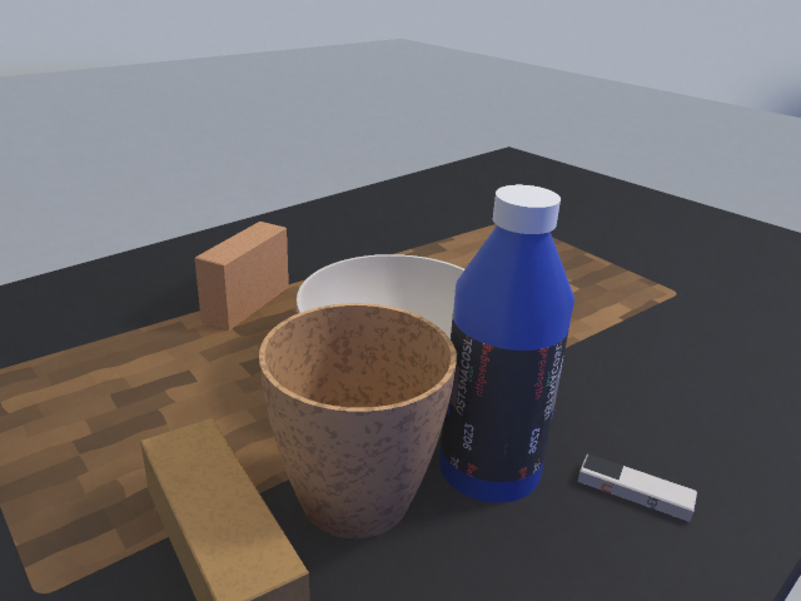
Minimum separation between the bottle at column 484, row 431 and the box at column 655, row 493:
2.1 cm
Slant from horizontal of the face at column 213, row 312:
90 degrees
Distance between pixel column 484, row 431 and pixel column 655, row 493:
10.4 cm
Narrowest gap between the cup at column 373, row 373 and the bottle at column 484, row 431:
0.5 cm
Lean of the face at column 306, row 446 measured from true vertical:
7 degrees
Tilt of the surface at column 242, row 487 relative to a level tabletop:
0 degrees
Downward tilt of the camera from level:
29 degrees
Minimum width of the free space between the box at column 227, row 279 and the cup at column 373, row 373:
15.0 cm
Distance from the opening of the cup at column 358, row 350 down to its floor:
8.9 cm
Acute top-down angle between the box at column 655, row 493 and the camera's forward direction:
64 degrees
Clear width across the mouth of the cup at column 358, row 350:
8.8 cm
